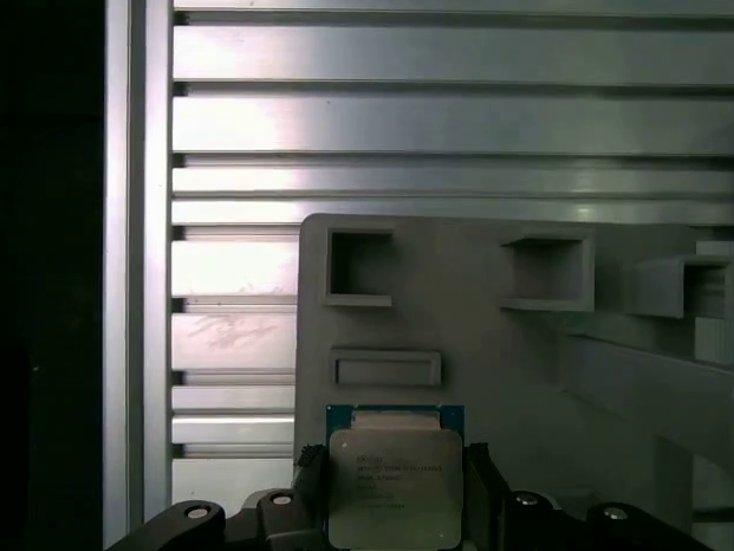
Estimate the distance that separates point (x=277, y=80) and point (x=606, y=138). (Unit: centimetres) 18.7 centimetres
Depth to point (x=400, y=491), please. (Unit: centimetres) 14.8 centimetres
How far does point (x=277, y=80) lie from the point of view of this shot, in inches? 10.2 inches
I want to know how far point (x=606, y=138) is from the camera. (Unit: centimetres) 26.2 centimetres
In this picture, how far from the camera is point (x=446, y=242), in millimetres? 254 millimetres
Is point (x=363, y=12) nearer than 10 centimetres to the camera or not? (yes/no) no
